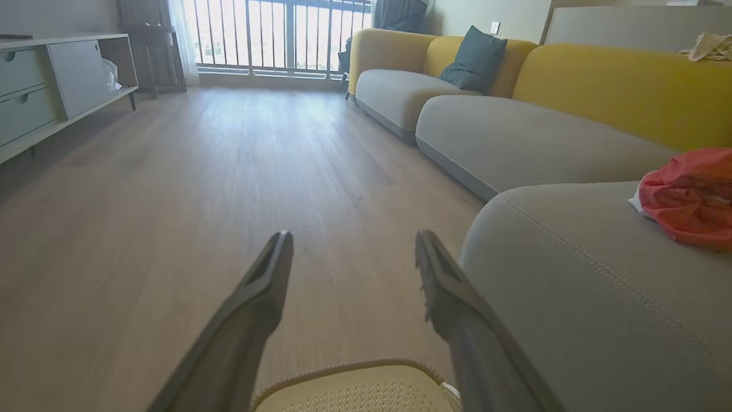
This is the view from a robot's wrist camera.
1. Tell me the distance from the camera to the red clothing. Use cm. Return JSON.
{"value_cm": 45.4}
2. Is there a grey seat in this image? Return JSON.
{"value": true}
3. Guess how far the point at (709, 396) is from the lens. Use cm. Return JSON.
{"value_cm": 31.5}
